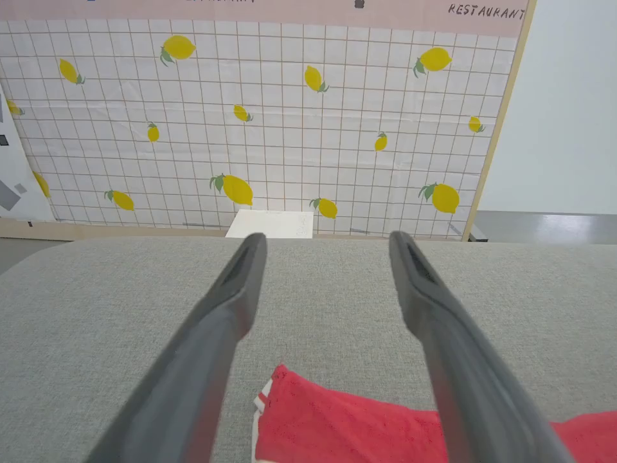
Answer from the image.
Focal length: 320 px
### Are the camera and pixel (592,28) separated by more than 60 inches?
Nope

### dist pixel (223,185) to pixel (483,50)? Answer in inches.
~29.1 inches

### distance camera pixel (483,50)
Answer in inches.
~27.3 inches

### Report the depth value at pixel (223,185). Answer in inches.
~35.3 inches

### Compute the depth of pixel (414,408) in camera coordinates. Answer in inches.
~8.3 inches

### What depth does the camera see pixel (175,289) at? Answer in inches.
~12.5 inches

